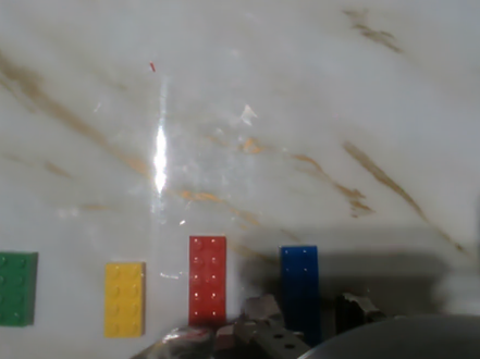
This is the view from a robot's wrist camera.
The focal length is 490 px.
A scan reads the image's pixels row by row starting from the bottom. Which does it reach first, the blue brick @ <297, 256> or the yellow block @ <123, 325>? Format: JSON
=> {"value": "the yellow block"}
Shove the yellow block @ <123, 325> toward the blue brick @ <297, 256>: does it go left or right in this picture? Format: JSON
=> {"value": "right"}
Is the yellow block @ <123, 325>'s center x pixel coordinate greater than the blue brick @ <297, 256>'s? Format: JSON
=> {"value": "no"}
